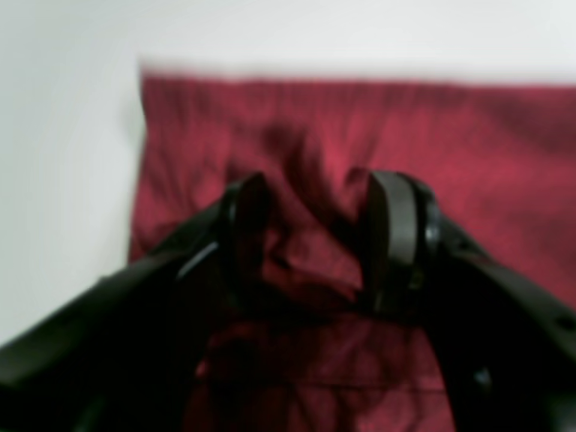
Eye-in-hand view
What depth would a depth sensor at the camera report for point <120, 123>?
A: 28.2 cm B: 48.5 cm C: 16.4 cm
C

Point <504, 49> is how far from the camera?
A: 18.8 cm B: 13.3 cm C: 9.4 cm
B

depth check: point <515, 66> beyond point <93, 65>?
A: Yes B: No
B

